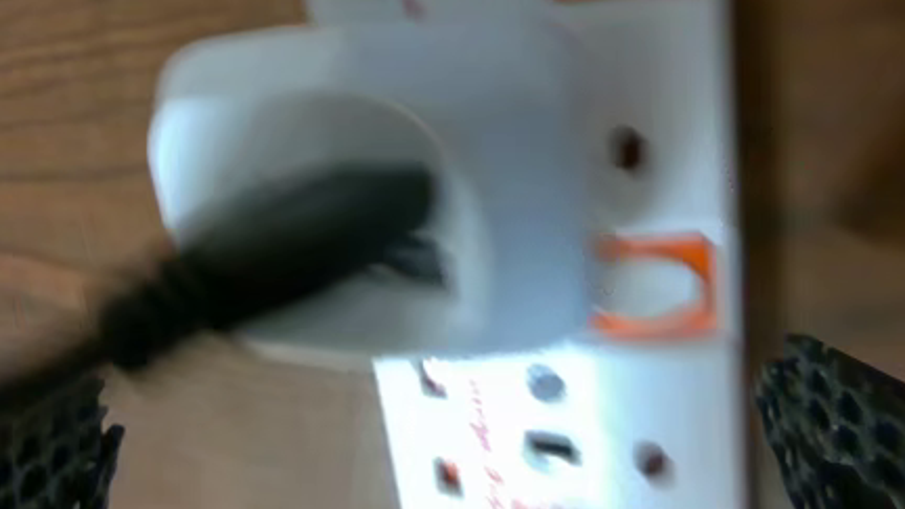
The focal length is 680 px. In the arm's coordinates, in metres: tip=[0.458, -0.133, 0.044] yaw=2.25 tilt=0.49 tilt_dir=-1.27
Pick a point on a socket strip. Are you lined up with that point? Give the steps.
Socket strip: pixel (570, 445)
Going straight down, the gripper lands at: (527, 274)
Error right in the picture ≈ 0.017 m
Error up in the picture ≈ -0.020 m
Picture right, in the arm's axes = (cos(yaw), sin(yaw)) = (cos(2.25), sin(2.25)) = (-0.628, 0.778)
Picture up, in the arm's axes = (-sin(yaw), cos(yaw)) = (-0.778, -0.628)
Move = error right × picture right + error up × picture up = 0.017 × (-0.628, 0.778) + (-0.020) × (-0.778, -0.628) = (0.005, 0.026) m
Goal = tip + move = (0.458, -0.133) + (0.005, 0.026) = (0.463, -0.107) m
Distance to move = √(0.005² + 0.026²) = 0.026 m
Lined up (within 0.02 m)? 0.026 ≥ 0.02, so no
